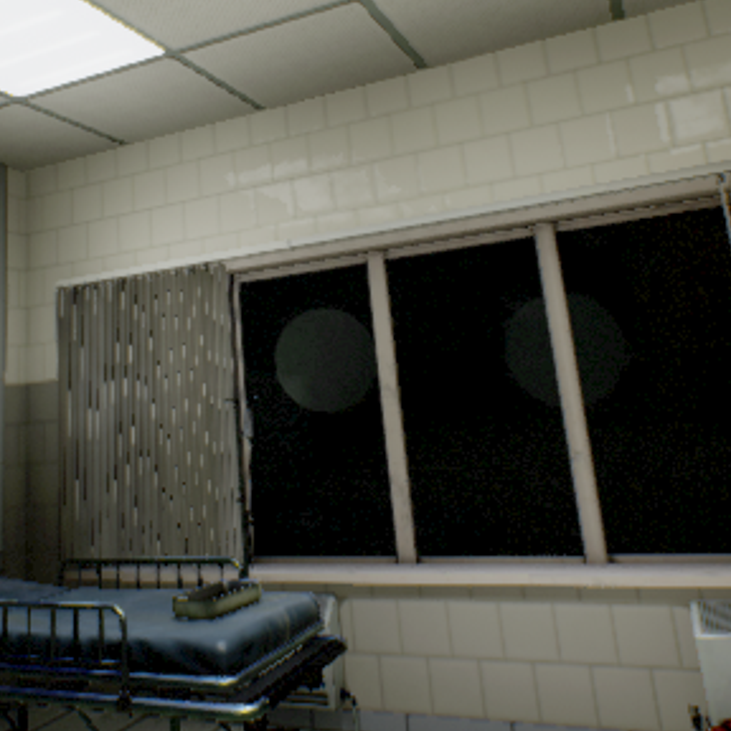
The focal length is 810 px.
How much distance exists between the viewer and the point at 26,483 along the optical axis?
5.23 meters

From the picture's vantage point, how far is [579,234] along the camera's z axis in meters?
4.20

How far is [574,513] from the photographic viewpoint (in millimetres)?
4235

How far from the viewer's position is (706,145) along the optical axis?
3817 mm

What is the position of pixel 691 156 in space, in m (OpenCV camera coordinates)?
(1.53, -1.01, 3.84)

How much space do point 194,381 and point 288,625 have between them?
1.79 metres

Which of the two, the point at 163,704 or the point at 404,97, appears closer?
the point at 163,704

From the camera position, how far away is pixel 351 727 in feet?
14.5

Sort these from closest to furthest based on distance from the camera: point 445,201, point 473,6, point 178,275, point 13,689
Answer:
point 13,689, point 473,6, point 445,201, point 178,275

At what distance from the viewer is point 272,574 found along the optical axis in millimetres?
4495

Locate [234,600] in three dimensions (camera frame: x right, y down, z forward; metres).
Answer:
(-0.51, 0.85, 3.31)

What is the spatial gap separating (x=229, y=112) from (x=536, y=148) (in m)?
1.79

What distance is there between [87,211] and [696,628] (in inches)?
157

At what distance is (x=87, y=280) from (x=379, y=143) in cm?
203

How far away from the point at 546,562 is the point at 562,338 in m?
1.07

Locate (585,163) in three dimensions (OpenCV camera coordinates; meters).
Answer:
(1.08, -1.02, 4.01)

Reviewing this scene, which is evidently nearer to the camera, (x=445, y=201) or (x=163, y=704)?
(x=163, y=704)

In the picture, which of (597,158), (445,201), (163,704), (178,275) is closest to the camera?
(163,704)

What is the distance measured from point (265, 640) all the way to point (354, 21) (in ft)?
8.57

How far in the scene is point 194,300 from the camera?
467cm

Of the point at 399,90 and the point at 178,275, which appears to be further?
the point at 178,275

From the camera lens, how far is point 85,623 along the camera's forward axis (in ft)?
10.9

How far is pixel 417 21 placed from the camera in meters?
3.66
